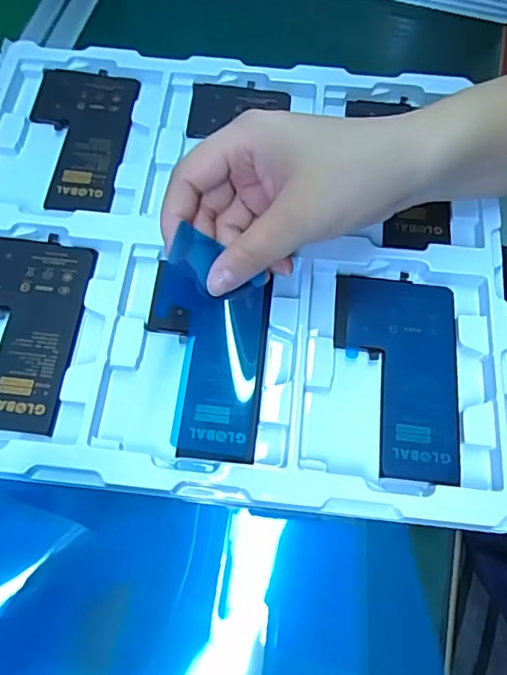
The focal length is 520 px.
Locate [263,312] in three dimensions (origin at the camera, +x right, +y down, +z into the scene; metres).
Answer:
(0.005, -0.013, 0.274)

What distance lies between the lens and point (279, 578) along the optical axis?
23.5 cm

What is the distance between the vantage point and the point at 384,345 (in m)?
0.281

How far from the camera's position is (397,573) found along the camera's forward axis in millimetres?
237

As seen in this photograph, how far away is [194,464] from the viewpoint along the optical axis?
10.26 inches

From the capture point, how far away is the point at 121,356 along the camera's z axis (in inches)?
10.82

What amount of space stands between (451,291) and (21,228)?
0.250m

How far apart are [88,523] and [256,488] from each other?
0.079m

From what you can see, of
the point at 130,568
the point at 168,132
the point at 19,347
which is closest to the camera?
the point at 130,568

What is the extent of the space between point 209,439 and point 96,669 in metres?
0.105

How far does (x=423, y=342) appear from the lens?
0.921 ft

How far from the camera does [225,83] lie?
351 mm

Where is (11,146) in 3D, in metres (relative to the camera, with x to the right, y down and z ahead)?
(-0.153, -0.121, 0.329)

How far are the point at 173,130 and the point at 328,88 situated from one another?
10.6 cm

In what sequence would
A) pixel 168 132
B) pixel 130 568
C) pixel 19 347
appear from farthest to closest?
1. pixel 168 132
2. pixel 19 347
3. pixel 130 568

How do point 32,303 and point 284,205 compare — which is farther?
point 32,303

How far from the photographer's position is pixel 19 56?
353 mm

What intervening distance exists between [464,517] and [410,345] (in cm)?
8.9

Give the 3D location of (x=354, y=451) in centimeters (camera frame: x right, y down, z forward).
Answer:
(5.1, 5.8, 26.4)

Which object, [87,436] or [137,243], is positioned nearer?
[87,436]

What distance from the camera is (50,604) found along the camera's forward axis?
218 millimetres

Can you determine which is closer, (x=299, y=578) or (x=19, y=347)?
(x=299, y=578)

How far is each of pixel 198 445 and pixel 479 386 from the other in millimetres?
152
